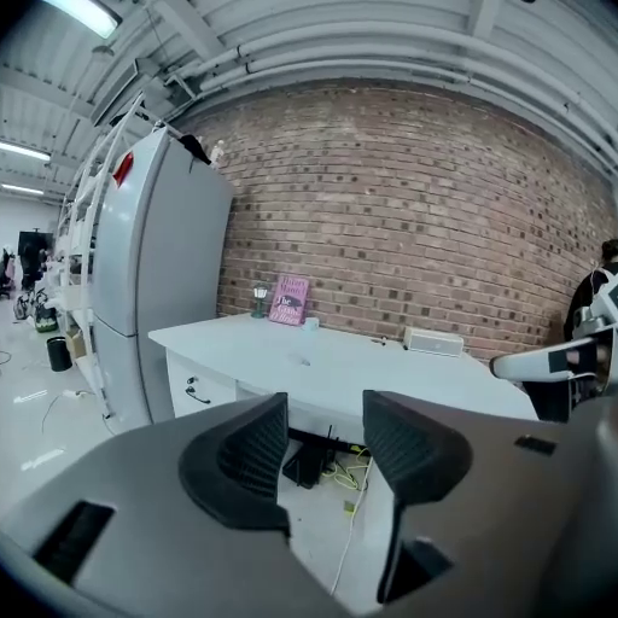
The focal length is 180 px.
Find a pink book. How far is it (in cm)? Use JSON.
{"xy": [287, 309], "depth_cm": 89.0}
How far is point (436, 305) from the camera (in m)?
0.84
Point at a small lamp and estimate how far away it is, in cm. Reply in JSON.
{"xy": [261, 290], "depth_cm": 91.3}
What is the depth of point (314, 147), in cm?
88.0
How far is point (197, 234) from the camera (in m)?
0.75
